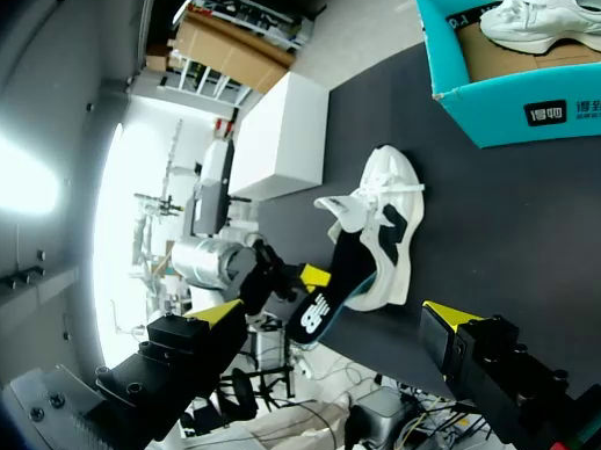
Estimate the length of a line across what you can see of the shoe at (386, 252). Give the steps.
Real size ~ 23.9 cm
Edge pixels: (362, 174), (402, 303)
Apparent size = sqrt((402 - 362)**2 + (303 - 174)**2) = 135 px
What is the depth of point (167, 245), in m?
3.565
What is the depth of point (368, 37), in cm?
174.9
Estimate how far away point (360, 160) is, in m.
0.536
